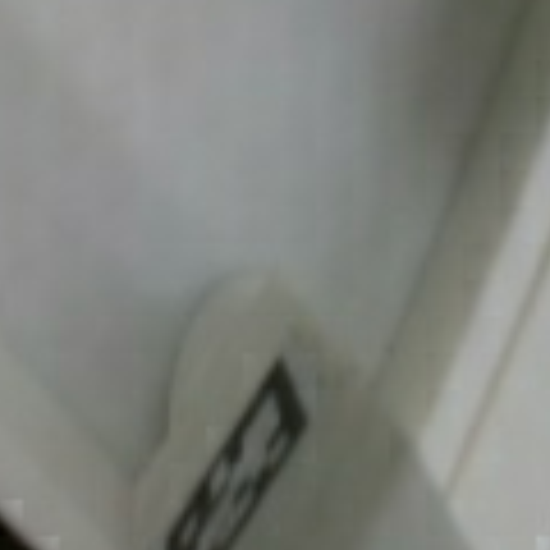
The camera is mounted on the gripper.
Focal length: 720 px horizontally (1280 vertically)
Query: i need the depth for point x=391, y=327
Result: 5.7 inches
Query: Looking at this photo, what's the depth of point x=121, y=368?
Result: 5.5 inches
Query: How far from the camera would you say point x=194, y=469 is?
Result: 3.9 inches
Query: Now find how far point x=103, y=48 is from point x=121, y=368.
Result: 1.3 inches
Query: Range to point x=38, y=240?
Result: 5.3 inches
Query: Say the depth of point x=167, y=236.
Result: 5.4 inches
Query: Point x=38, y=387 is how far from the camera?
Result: 5.4 inches
